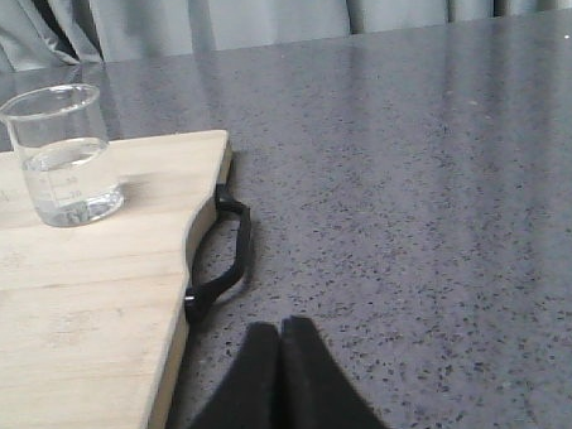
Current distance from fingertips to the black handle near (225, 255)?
7.8 in away.
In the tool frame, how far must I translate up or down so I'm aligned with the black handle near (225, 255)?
Move the gripper 2.6 in down.
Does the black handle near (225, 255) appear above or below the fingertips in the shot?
In the shot, the black handle near (225, 255) is above the fingertips.
